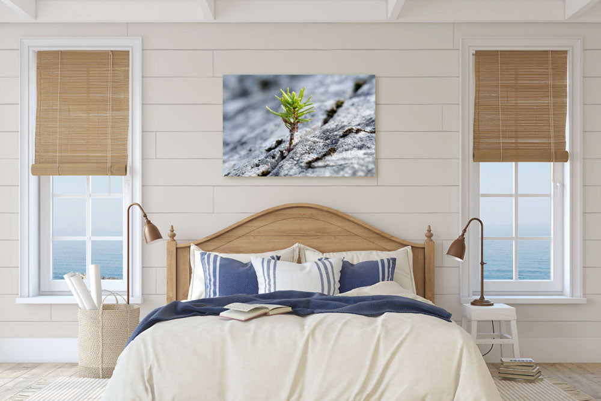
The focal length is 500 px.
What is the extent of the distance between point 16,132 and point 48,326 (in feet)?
4.84

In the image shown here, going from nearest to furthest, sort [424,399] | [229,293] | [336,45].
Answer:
[424,399] → [229,293] → [336,45]

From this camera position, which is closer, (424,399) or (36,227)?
(424,399)

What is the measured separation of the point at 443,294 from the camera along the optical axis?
3.74 metres

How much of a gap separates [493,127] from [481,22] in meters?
0.79

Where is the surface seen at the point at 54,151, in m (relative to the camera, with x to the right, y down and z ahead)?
(-1.83, -0.37, 3.71)

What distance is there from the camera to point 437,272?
12.3 feet

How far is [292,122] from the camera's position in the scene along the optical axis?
146 inches

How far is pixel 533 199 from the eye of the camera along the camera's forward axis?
12.7 feet

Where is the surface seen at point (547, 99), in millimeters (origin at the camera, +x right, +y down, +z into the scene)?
(1852, -758, 3723)

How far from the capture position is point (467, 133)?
372 centimetres

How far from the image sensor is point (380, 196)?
3.74 meters

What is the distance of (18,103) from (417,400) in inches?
136

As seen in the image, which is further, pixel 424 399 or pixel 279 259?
pixel 279 259

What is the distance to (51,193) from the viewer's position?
3.83 meters

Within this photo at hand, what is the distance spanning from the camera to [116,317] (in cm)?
325

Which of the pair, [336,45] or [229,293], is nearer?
[229,293]

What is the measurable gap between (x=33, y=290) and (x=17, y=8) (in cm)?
203

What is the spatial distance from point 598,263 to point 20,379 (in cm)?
418

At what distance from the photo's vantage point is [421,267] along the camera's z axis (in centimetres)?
365

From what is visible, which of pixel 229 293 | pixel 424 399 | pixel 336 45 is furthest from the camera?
pixel 336 45

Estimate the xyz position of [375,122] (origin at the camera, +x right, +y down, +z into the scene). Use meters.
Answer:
(0.57, -0.59, 3.73)

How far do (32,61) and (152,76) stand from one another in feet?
3.03
